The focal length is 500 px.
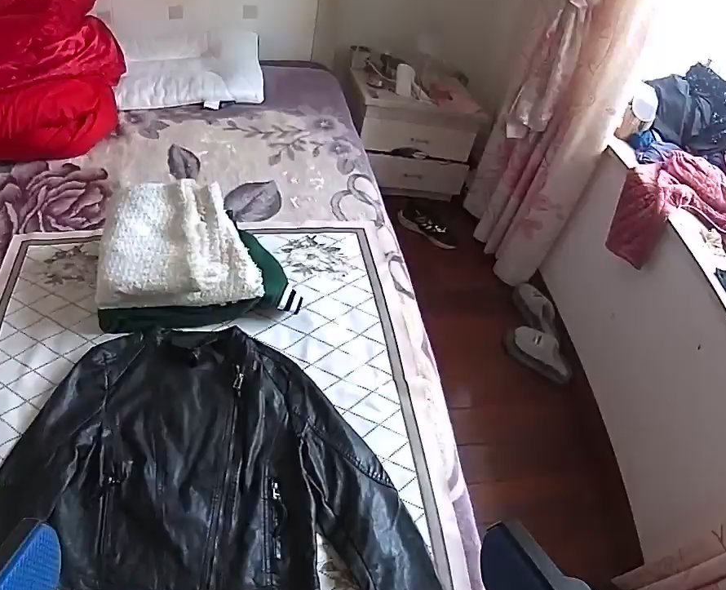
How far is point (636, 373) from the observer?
4.271ft

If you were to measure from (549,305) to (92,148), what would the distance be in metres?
1.514

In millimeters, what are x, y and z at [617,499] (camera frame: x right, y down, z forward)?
(793, 562, 1283)

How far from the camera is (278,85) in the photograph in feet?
5.190

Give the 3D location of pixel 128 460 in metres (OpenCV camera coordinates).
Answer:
(-0.350, 0.245, 0.666)

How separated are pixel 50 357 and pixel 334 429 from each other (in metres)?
0.517

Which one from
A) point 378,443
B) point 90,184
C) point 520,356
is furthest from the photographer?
point 520,356

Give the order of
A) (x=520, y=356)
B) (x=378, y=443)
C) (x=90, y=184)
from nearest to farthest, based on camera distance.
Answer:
1. (x=378, y=443)
2. (x=90, y=184)
3. (x=520, y=356)

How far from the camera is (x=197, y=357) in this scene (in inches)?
31.86

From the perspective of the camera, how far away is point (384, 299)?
1002mm

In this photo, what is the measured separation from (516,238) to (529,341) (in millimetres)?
368

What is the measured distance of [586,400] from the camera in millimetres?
1501

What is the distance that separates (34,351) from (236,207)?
0.551 meters

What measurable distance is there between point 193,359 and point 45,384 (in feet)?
0.883

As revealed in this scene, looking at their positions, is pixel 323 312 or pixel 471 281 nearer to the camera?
pixel 323 312

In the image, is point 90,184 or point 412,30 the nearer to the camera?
point 90,184

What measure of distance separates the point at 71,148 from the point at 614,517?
1.838 metres

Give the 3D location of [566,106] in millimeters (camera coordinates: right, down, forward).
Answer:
(619, -572, 1340)

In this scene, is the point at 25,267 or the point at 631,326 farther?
the point at 631,326

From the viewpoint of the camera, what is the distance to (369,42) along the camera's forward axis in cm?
175.6

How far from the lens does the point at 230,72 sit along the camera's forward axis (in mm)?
1441

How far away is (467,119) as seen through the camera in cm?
174.9

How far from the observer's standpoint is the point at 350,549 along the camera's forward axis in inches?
25.19
